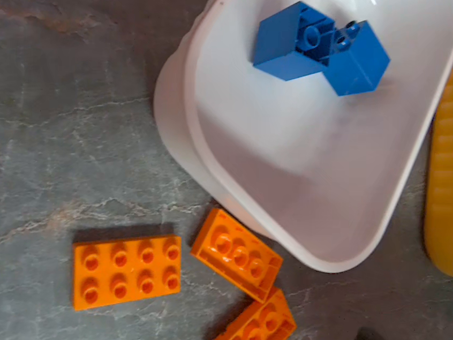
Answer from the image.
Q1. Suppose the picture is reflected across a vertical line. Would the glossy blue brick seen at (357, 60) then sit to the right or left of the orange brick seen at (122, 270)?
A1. left

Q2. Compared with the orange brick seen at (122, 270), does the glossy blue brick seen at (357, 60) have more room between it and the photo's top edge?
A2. no

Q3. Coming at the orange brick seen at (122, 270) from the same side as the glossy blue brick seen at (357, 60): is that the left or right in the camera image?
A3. right

